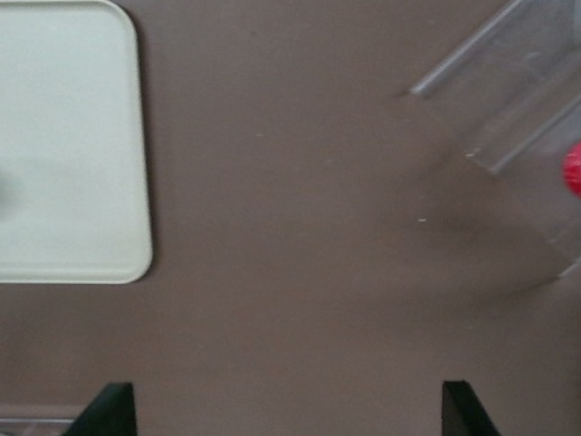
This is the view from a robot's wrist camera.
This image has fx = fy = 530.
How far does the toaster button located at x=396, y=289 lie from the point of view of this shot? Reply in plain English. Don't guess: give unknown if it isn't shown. unknown
Along the viewing direction, how far away is pixel x=364, y=175? Reply in plain English. The camera sees pixel x=364, y=175 at a depth of 0.494 meters.
Find the distance between pixel x=136, y=367 and the tray located at x=46, y=124. Reply in plain English. Don't guess: give unknown if it isn't shown. The straight-line distance between pixel x=136, y=367 and the tray located at x=46, y=124 is 0.261 meters.
